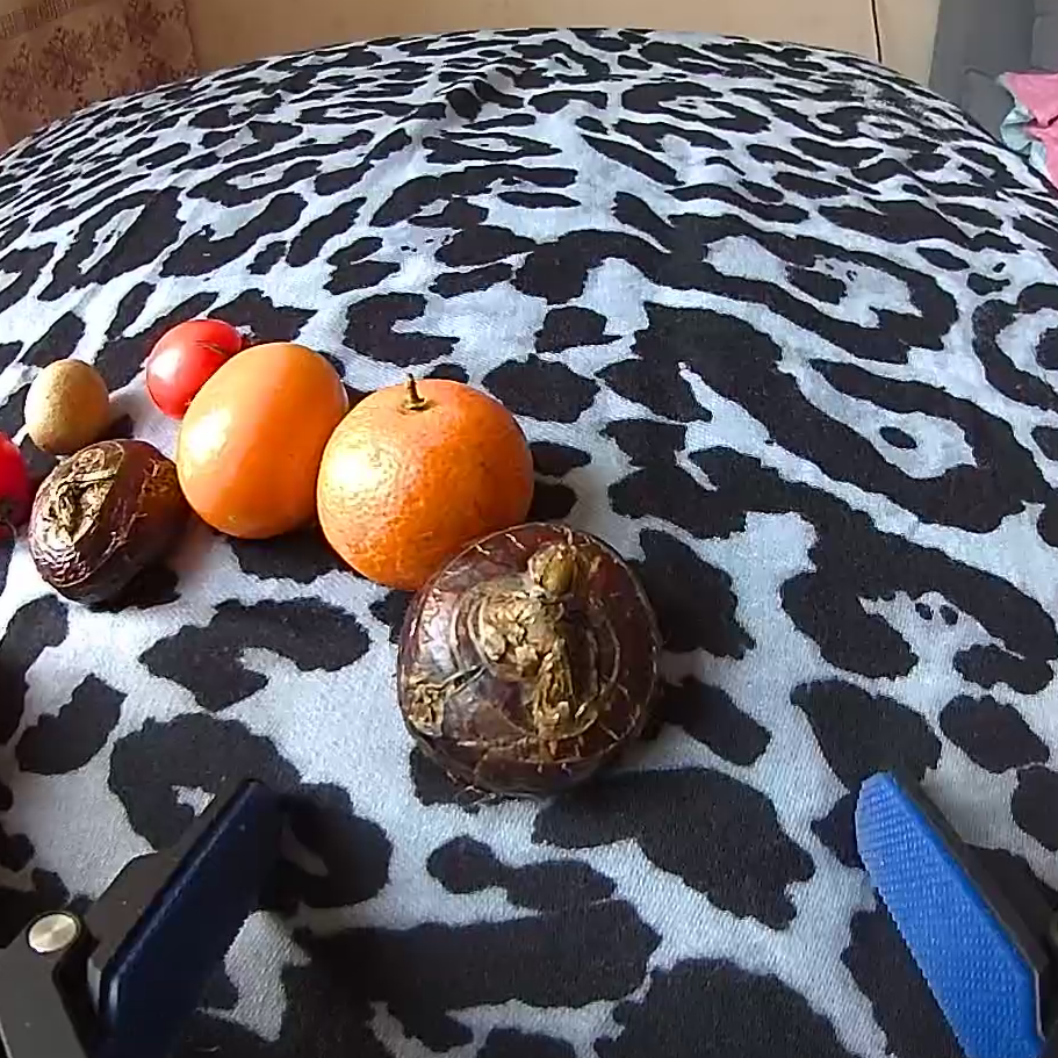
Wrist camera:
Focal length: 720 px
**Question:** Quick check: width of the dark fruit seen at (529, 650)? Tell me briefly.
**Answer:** Just about 4.0 centimetres.

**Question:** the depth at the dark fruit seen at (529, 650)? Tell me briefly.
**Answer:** Approximately 9.9 centimetres.

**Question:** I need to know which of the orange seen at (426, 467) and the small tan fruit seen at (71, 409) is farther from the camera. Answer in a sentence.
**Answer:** The small tan fruit is deeper.

